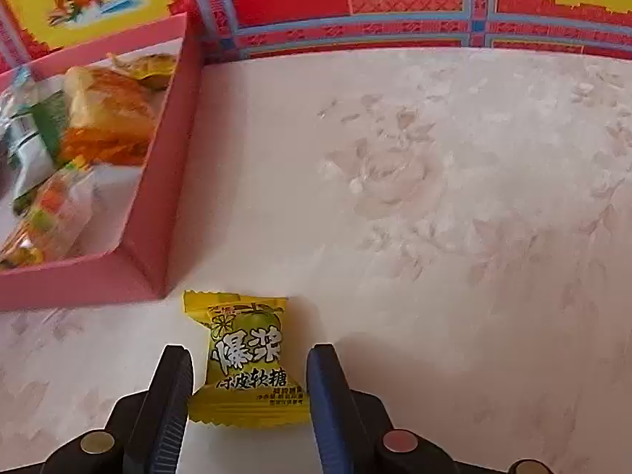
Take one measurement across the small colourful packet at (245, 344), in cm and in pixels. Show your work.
True span ≈ 3.9 cm
Edge pixels: (243, 295), (249, 426)
Span in pixels = √((249 - 243)² + (426 - 295)²) = 131 px
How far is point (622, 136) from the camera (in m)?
0.15
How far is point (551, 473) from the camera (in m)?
0.06
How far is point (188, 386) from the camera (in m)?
0.11
